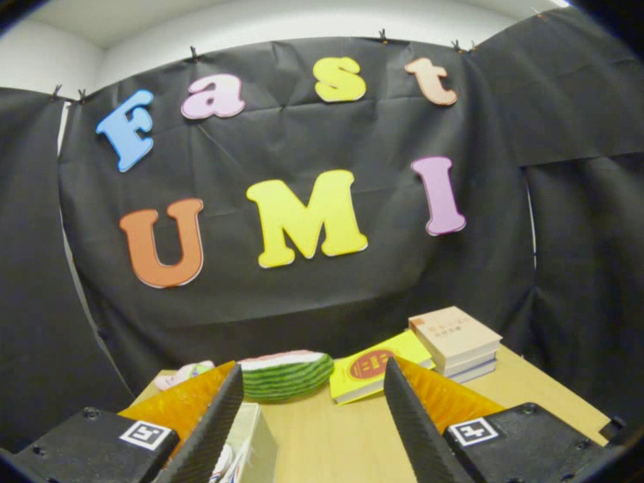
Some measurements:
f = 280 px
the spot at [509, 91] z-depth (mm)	768
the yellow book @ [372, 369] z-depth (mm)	632
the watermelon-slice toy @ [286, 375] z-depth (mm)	589
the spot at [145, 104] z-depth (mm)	817
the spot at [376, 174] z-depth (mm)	888
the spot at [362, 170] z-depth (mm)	887
